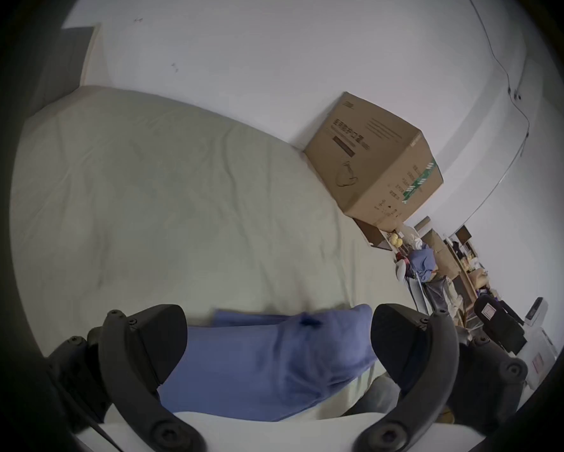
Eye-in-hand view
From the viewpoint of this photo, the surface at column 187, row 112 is 62.0 cm away.
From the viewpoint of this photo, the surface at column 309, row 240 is 48.1 cm away.
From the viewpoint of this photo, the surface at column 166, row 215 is 28.6 cm away.
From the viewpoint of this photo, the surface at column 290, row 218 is 50.0 cm away.
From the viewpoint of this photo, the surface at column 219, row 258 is 29.9 cm away.
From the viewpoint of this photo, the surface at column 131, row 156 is 30.9 cm away.
